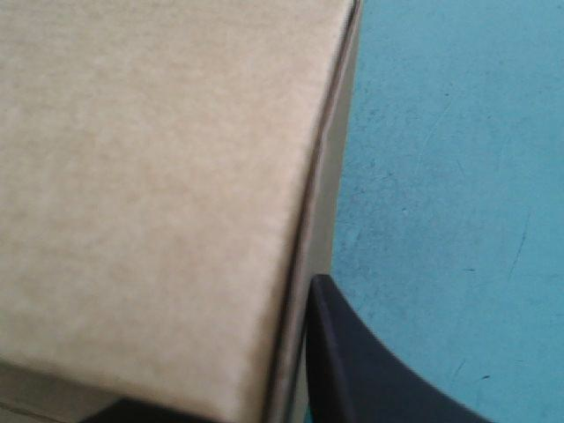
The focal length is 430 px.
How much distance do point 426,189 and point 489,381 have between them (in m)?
0.108

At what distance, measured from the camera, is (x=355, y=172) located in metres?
0.275

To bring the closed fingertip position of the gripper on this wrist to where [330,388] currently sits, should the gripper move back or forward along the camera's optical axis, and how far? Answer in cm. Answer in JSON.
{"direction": "back", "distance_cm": 4.6}

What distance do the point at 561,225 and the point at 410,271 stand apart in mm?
91

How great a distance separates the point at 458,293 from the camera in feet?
0.786

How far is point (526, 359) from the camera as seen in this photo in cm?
22.4

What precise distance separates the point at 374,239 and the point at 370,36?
155 millimetres

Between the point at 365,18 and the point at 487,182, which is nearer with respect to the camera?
the point at 487,182

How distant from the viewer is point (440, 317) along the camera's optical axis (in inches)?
9.26

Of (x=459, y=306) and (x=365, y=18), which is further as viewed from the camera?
(x=365, y=18)

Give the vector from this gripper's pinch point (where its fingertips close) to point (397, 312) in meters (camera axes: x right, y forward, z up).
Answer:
(0.062, 0.116, -0.034)

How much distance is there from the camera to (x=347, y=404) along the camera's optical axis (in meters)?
0.064

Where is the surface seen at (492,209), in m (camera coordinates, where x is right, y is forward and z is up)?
(0.124, 0.257, -0.011)

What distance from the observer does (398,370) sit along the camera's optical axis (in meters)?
0.075

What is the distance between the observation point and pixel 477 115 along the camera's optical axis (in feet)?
0.929

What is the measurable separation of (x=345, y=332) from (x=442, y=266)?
177 millimetres

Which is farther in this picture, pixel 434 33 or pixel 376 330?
pixel 434 33

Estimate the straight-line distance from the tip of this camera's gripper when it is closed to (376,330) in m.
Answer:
0.131

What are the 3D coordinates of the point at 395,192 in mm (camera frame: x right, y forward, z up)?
(70, 267, -1)

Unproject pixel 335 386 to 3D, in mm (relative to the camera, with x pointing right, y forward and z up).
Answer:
(9, 72, -32)

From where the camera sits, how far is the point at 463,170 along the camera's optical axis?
269mm

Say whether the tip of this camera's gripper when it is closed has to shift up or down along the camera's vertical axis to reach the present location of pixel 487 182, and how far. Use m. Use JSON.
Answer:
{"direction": "up", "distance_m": 0.037}

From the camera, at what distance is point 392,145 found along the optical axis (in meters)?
0.280

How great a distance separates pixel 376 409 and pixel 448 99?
264 millimetres

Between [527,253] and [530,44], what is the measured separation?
0.496 ft
